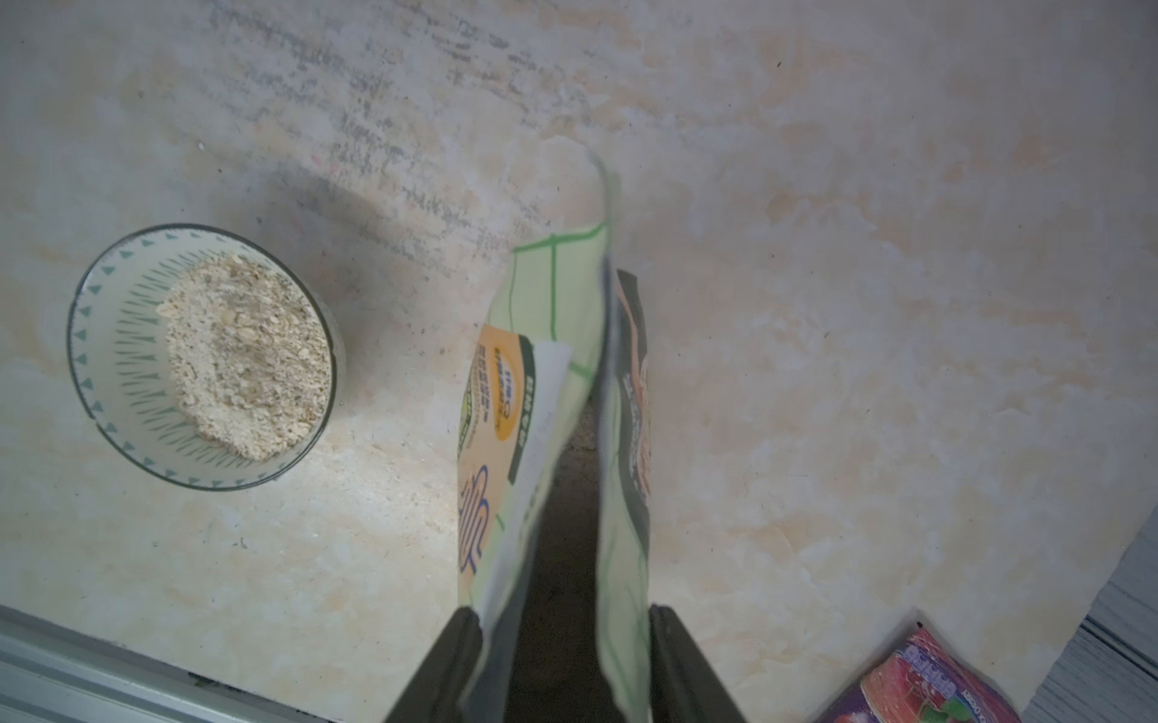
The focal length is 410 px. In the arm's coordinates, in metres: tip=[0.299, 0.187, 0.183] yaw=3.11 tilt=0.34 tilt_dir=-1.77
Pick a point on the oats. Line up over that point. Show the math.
Oats: pixel (248, 357)
Spot straight below the gripper: (560, 428)
Error right in the image ≈ -0.156 m
Error up in the image ≈ 0.047 m
Image right, in the arm's axes = (cos(yaw), sin(yaw)) = (cos(3.11), sin(3.11)) = (-1.000, 0.032)
Image up, in the arm's axes = (-sin(yaw), cos(yaw)) = (-0.032, -1.000)
Move = error right × image right + error up × image up = -0.156 × (-1.000, 0.032) + 0.047 × (-0.032, -1.000) = (0.154, -0.052) m
New position = tip + move = (0.299, 0.187) + (0.154, -0.052) = (0.453, 0.135) m
Length of the move = √(0.154² + (-0.052)²) = 0.163 m
Lined up to begin with (within 0.02 m)? 0.163 ≥ 0.02, so no
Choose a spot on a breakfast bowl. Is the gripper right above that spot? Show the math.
Breakfast bowl: pixel (100, 350)
Spot straight below the gripper: (560, 428)
Error right in the image ≈ -0.214 m
Error up in the image ≈ 0.050 m
Image right, in the arm's axes = (cos(yaw), sin(yaw)) = (cos(3.11), sin(3.11)) = (-1.000, 0.032)
Image up, in the arm's axes = (-sin(yaw), cos(yaw)) = (-0.032, -1.000)
Move = error right × image right + error up × image up = -0.214 × (-1.000, 0.032) + 0.050 × (-0.032, -1.000) = (0.212, -0.057) m
New position = tip + move = (0.299, 0.187) + (0.212, -0.057) = (0.511, 0.130) m
Length of the move = √(0.212² + (-0.057)²) = 0.220 m
Lined up (within 0.02 m)? 0.220 ≥ 0.02, so no
